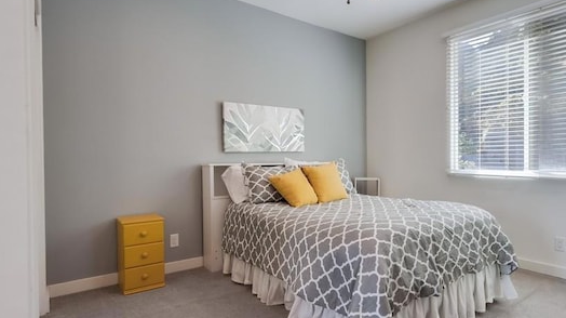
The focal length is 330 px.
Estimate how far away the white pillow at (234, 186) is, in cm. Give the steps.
Endpoints: (229, 166), (244, 201)
Real size ≈ 36.6 cm
Size in the image = √((244 − 229)² + (201 − 166)²) = 38 px
Distance = focal length × real size / size in the image = 330 × 36.6 / 38 = 317.8 cm
